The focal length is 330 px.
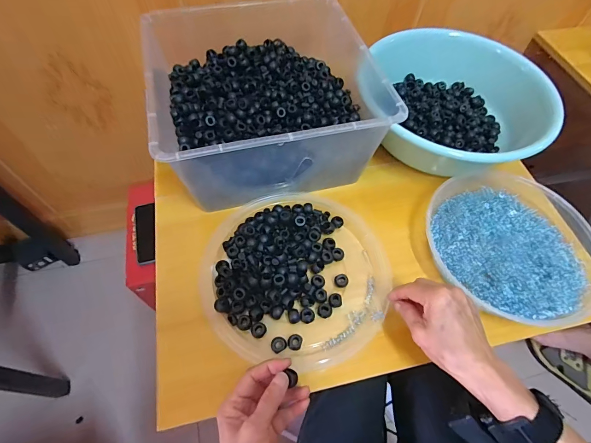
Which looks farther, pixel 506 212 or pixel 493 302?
pixel 506 212

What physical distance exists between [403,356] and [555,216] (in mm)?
346

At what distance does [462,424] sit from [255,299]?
0.251 metres

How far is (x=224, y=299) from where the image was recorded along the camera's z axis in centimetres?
39.6

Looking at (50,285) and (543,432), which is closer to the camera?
(543,432)

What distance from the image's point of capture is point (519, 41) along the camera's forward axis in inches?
32.44

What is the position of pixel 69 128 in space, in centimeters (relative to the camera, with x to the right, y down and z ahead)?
(-47.0, -19.3, 70.3)

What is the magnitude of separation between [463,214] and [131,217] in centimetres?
72.7

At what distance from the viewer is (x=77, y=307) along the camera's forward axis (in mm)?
940

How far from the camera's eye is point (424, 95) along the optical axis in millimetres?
584

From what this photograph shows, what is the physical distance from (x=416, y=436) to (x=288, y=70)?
0.557 m

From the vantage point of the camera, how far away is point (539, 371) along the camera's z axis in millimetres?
839

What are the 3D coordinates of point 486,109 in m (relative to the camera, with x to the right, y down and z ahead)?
(0.348, -0.203, 0.601)

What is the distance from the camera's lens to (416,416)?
15.92 inches

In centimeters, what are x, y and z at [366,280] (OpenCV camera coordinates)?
(9.3, 7.7, 43.1)

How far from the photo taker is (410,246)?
467mm

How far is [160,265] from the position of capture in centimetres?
42.7

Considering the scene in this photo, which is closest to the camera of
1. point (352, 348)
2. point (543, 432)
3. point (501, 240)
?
point (543, 432)

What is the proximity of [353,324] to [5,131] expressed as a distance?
765 millimetres

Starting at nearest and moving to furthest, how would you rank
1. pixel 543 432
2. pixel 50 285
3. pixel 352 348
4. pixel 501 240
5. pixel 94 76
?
pixel 543 432 < pixel 352 348 < pixel 501 240 < pixel 94 76 < pixel 50 285

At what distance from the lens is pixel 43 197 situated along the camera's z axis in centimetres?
85.3

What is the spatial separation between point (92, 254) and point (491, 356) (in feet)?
3.662
